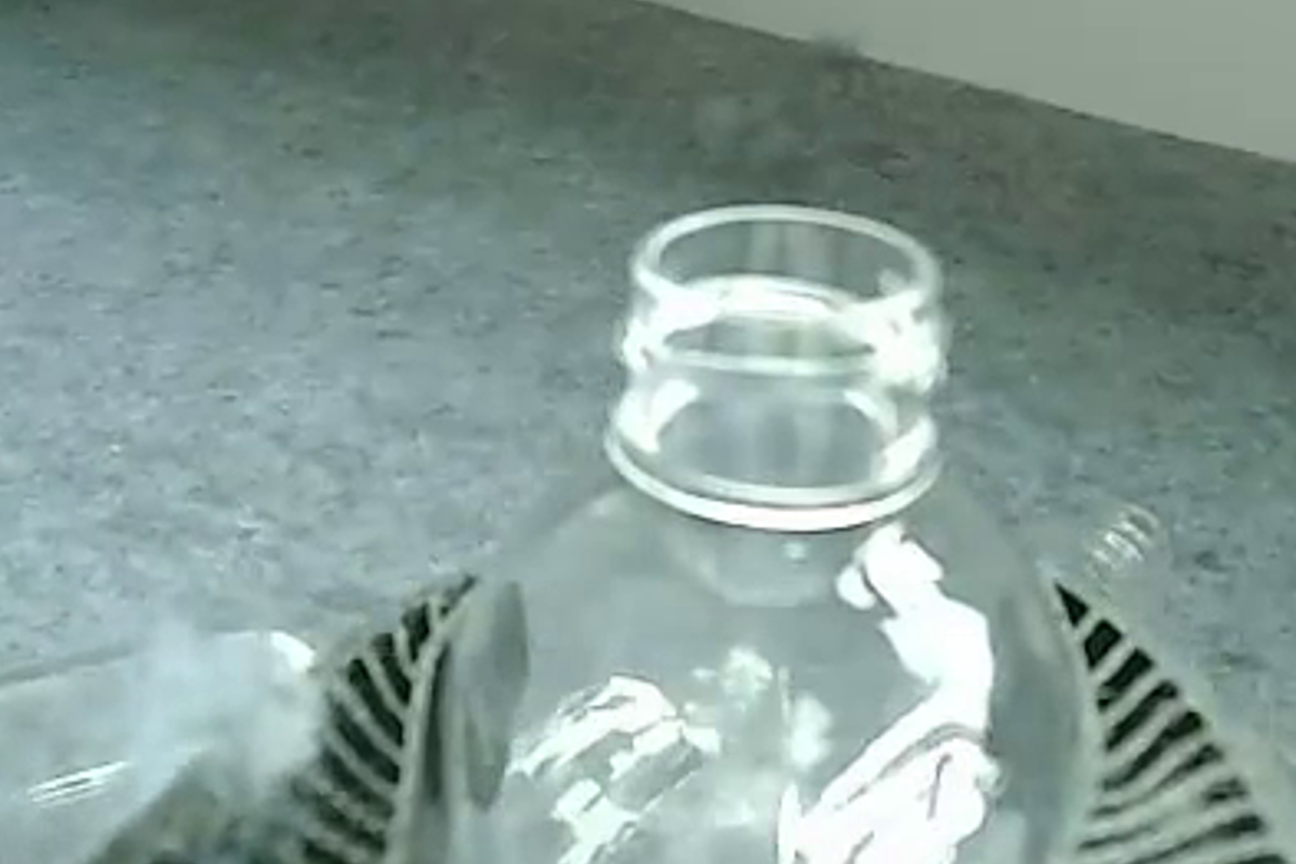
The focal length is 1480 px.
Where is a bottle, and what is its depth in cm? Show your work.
Location: (770, 743)
Endpoints: (451, 654), (1074, 666)
Span in pixels = √((1074 - 451)² + (666 - 654)²) = 623 px
Physical span ≈ 4.4 cm
Depth = focal length × physical span / span in pixels = 1480 × 4.4 / 623 = 10.5 cm
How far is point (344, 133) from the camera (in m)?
0.469
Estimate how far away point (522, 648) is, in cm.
10.5
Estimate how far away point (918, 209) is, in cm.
43.4
